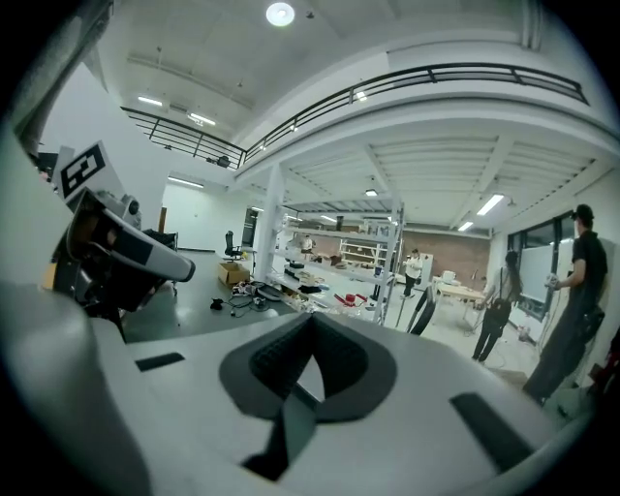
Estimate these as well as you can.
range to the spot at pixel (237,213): 5.7 m
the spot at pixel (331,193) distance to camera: 4.4 m
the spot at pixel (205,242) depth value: 4.9 m
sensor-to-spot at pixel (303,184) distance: 3.7 m
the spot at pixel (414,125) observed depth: 1.1 m
